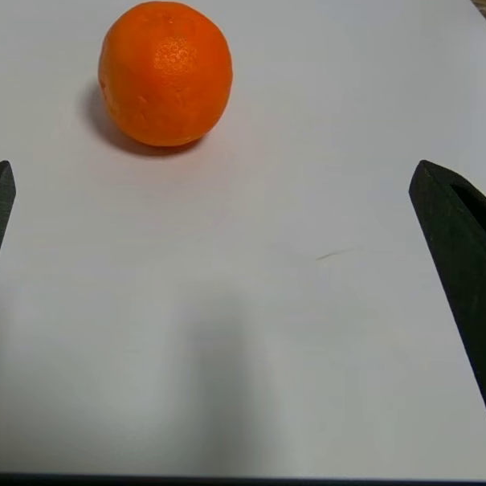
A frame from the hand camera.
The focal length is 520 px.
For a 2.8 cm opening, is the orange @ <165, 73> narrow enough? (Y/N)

N

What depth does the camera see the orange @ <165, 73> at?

Depth: 256 mm.

